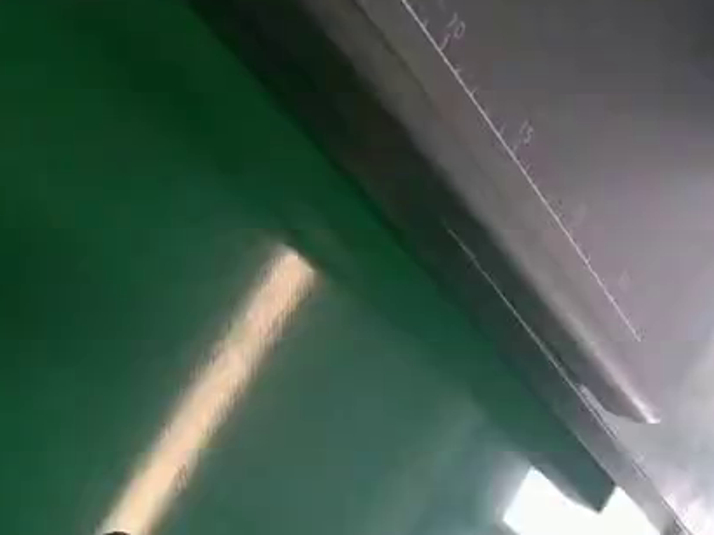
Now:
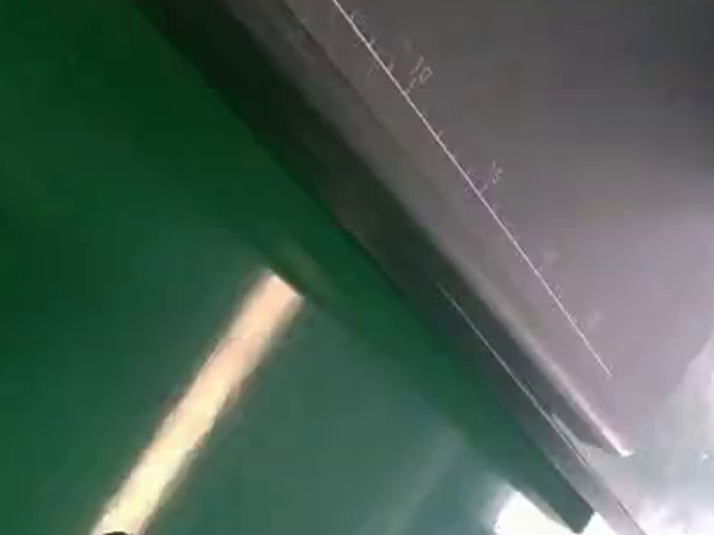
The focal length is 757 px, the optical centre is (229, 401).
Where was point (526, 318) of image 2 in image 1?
[555, 280]
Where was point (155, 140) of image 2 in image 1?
[181, 106]
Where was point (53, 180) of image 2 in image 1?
[80, 147]
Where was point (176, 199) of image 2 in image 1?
[202, 167]
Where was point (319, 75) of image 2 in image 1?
[352, 29]
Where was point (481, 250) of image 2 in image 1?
[511, 210]
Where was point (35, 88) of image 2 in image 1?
[62, 53]
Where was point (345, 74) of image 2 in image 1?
[378, 26]
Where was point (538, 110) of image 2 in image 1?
[567, 66]
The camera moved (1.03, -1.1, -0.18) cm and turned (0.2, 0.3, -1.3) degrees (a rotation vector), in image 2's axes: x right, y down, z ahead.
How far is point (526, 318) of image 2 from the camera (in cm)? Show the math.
Match in image 1: (555, 280)
Lens distortion: small
With the camera's turn undone = (555, 280) rotated by (-0.2, -0.3, 1.3) degrees = (553, 290)
Disparity in y = 290 − 318 = -28 px
Pixels from centre = 290 − 401 = -111 px
Depth = (focal length × move down − pixels from centre × move ahead) ÷ disparity = (757 × (-1.1) − (-111) × (-0.18)) ÷ (-28) = (-832.7 − 19.98) ÷ (-28) = -852.68 ÷ (-28) = 30.5 cm
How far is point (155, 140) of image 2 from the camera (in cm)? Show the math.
Match in image 1: (181, 106)
Lens distortion: small
With the camera's turn undone = (181, 106) rotated by (-0.2, -0.3, 1.3) degrees = (184, 108)
Disparity in y = 108 − 140 = -32 px
Pixels from centre = 108 − 401 = -293 px
Depth = (focal length × move down − pixels from centre × move ahead) ÷ disparity = (757 × (-1.1) − (-293) × (-0.18)) ÷ (-32) = (-832.7 − 52.74) ÷ (-32) = -885.44 ÷ (-32) = 27.7 cm
